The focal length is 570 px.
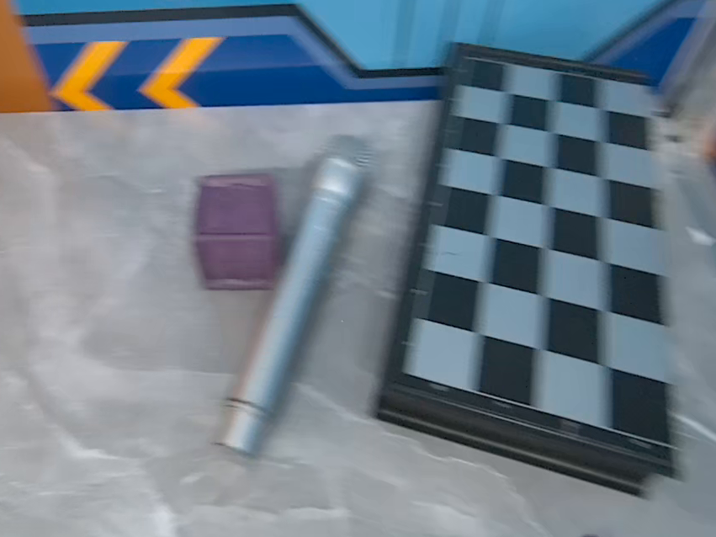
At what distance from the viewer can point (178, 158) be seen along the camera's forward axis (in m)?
0.465

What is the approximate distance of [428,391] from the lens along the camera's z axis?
1.076 ft

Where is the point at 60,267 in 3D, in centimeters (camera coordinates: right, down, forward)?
(-22.3, -0.1, 39.6)

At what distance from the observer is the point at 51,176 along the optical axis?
0.443 metres

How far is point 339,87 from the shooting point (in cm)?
52.6

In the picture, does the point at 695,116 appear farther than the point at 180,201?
Yes

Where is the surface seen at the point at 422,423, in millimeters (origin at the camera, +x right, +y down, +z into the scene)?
(36, 88, 351)

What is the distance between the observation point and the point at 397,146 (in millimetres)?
489

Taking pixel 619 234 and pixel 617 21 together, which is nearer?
pixel 619 234

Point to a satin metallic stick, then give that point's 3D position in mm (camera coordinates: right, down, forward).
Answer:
(295, 296), at (-43, 17, 363)

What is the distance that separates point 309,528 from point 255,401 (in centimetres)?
7.2

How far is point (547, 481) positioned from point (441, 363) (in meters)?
0.089

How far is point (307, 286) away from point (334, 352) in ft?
0.149

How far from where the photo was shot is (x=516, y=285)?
1.226ft

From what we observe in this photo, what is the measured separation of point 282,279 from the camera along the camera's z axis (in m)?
0.369

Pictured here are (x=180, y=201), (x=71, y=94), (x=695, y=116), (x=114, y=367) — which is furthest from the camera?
(x=695, y=116)

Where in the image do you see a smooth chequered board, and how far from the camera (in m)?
(541, 252), 0.390 m

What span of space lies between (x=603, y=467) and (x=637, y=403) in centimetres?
3.9

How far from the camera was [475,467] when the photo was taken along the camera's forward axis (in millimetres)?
345
